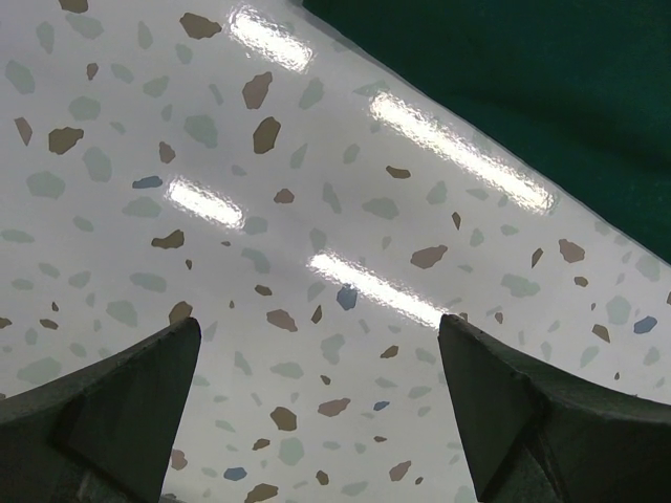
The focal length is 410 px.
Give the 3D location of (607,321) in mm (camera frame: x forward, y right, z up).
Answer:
(265, 174, -43)

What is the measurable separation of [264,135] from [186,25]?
0.064 meters

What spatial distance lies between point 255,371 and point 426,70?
0.203 metres

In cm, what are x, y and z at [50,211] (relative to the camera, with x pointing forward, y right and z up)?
(22.4, -16.1, 2.4)

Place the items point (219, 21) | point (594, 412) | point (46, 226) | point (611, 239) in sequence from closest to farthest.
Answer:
point (594, 412) < point (219, 21) < point (46, 226) < point (611, 239)

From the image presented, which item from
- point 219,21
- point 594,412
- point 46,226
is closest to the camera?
point 594,412

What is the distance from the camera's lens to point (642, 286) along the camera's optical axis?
25.9 cm

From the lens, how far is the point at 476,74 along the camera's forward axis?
8.29 inches

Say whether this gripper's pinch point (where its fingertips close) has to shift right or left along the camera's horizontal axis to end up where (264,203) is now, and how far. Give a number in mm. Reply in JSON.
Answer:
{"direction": "left", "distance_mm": 35}

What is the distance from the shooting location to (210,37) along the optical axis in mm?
203

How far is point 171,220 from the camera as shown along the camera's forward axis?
0.229 metres

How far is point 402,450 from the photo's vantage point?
11.27 inches

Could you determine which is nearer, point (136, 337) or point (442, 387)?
point (136, 337)

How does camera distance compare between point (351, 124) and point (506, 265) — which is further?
point (506, 265)

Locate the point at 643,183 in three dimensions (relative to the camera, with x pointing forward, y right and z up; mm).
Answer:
(227, 169, 40)

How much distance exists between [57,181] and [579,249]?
0.304 metres

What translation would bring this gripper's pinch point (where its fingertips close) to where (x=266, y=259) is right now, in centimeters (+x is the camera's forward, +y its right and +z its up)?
(9.1, -3.6, 2.2)

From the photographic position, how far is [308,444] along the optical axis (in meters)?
0.280

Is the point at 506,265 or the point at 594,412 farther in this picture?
the point at 506,265

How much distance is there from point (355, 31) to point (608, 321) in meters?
0.237

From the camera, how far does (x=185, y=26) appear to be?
20.1cm

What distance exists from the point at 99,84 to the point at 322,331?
18.2cm

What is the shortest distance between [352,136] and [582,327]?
0.193 m

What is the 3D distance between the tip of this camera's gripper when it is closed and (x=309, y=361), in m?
0.121

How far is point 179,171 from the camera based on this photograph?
8.72 inches

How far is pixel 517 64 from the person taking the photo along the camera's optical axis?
20.9 centimetres

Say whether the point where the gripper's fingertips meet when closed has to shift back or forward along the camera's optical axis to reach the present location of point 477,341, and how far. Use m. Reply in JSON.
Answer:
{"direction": "back", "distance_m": 0.035}
